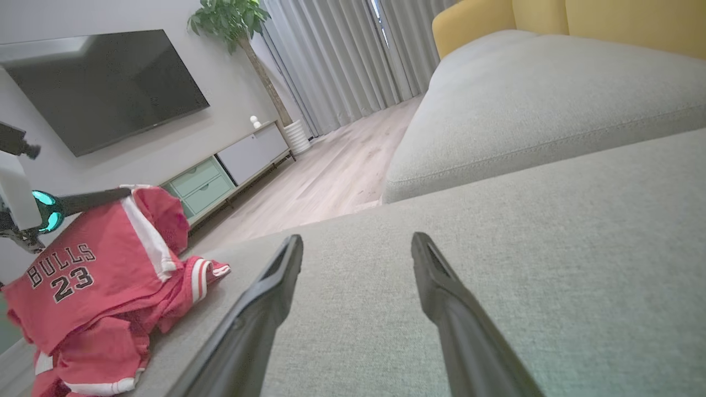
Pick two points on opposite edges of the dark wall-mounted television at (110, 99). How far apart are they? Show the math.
Actual span ≈ 76.1 cm
Endpoints: (86, 36), (125, 138)
Apparent span = √((125 - 86)² + (138 - 36)²) = 109 px
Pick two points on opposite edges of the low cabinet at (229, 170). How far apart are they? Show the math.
Actual span ≈ 34.1 cm
Endpoints: (217, 152), (240, 188)
Apparent span = √((240 - 217)² + (188 - 152)²) = 43 px
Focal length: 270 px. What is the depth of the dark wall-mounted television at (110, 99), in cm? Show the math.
Distance from the camera = focal length · actual span / apparent span = 270 · 76.1 / 109 = 188.5 cm
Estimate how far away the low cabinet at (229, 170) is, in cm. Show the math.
Distance from the camera = focal length · actual span / apparent span = 270 · 34.1 / 43 = 214.1 cm
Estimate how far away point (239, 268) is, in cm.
36.7
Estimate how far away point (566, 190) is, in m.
0.213
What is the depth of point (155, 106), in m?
2.141
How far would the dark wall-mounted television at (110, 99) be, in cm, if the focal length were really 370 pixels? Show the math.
Distance from the camera = focal length · actual span / apparent span = 370 · 76.1 / 109 = 258.3 cm
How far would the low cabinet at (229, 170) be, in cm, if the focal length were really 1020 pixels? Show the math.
Distance from the camera = focal length · actual span / apparent span = 1020 · 34.1 / 43 = 808.9 cm
